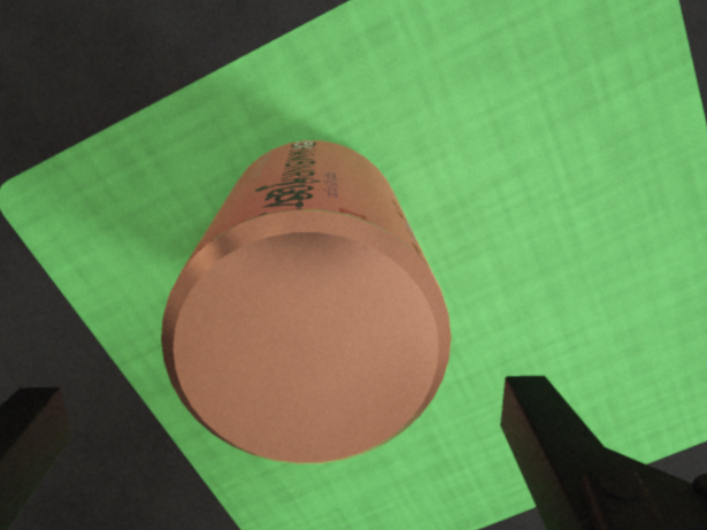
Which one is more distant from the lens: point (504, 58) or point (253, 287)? Point (504, 58) is further.
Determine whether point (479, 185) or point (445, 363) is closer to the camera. I'd say point (445, 363).
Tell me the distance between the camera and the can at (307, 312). Around 0.134 metres.
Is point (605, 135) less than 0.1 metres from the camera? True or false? False
